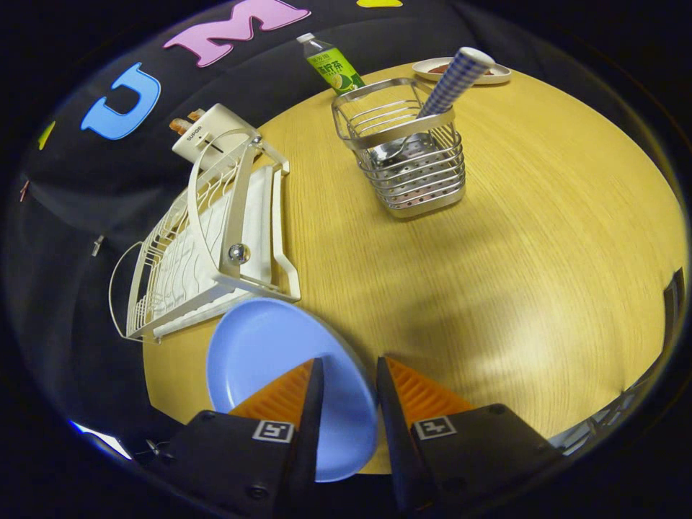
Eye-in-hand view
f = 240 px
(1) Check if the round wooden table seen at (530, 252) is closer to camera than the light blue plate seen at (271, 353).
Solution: Yes
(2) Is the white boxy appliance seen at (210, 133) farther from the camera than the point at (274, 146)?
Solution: No
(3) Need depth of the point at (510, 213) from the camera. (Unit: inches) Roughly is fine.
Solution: Approx. 6 in
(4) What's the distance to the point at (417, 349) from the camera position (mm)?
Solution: Approx. 148 mm
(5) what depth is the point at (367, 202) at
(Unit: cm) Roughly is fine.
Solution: Approx. 23 cm
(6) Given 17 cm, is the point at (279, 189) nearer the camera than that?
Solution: No
